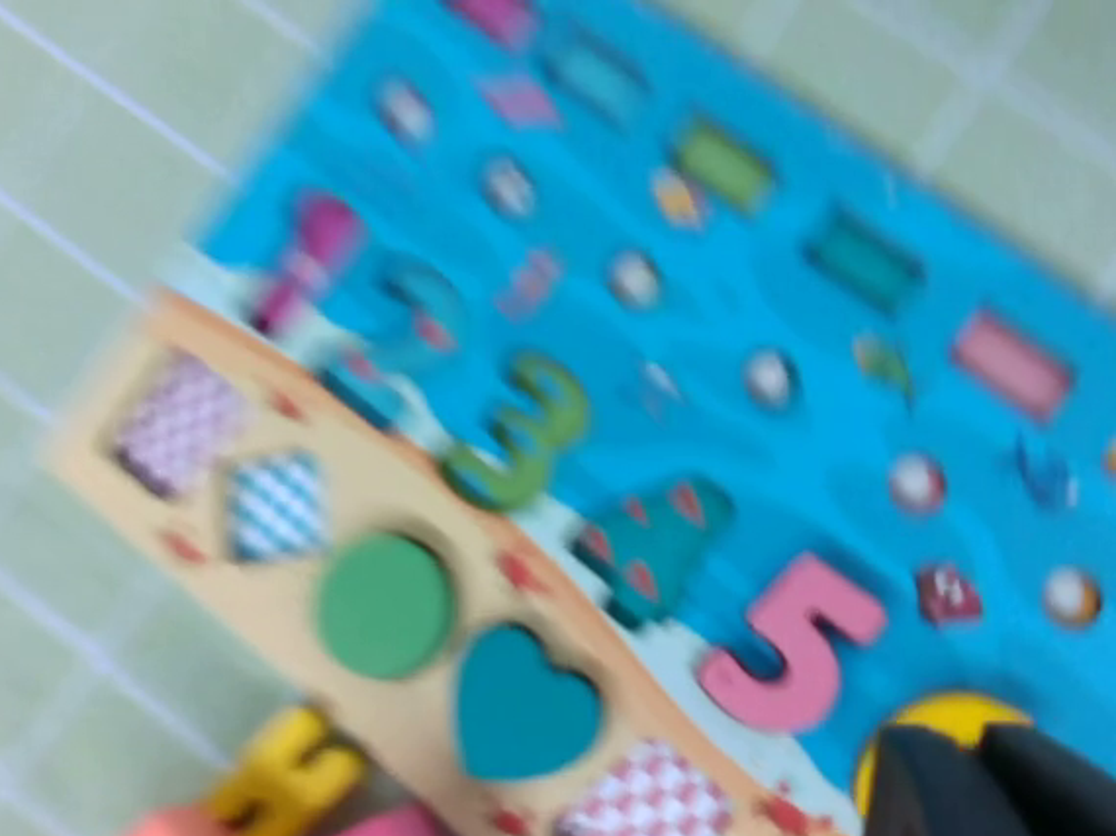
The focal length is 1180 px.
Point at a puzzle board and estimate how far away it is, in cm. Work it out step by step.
Location: (582, 416)
Opposite edges: (412, 786), (913, 185)
Size in pixels = sqrt((913 - 412)**2 + (786 - 185)**2) = 782 px
Real size ~ 18.9 cm
Distance from the camera = focal length * real size / size in pixels = 1180 * 18.9 / 782 = 28.5 cm
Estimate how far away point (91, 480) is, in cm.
31.6
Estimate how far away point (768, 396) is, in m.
0.28
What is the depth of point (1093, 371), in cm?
27.1
